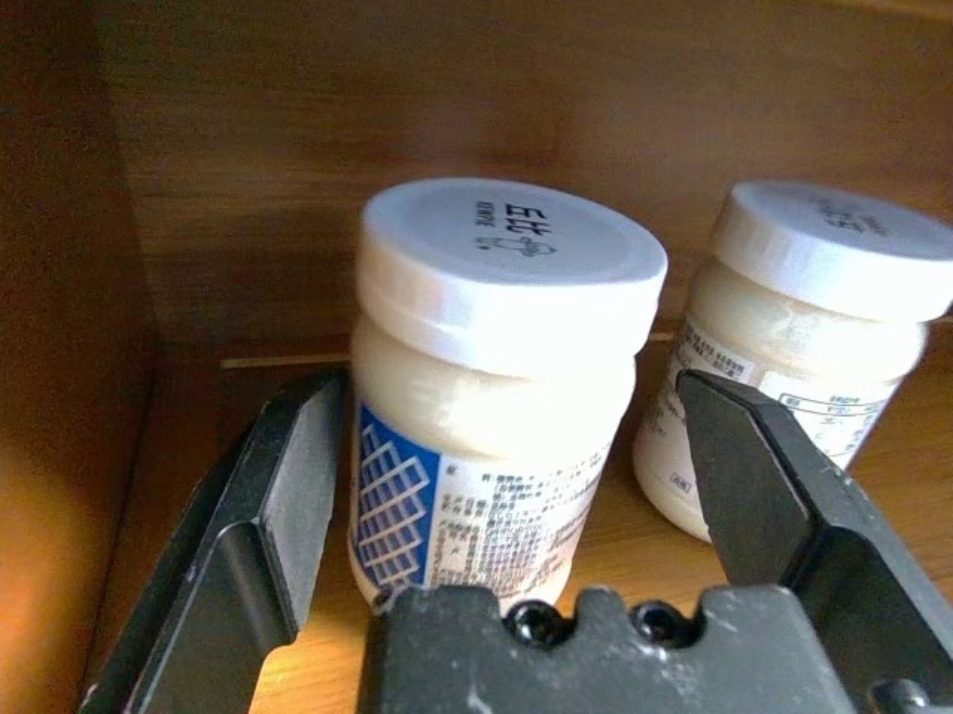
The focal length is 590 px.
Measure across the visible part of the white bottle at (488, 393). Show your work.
Physical span ~ 5.2 cm
Endpoints: (356, 385), (627, 403)
Span in pixels = sqrt((627 - 356)**2 + (403 - 385)**2) = 272 px
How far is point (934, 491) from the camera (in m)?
0.208
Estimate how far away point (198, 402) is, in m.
0.206
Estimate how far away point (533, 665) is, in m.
0.055
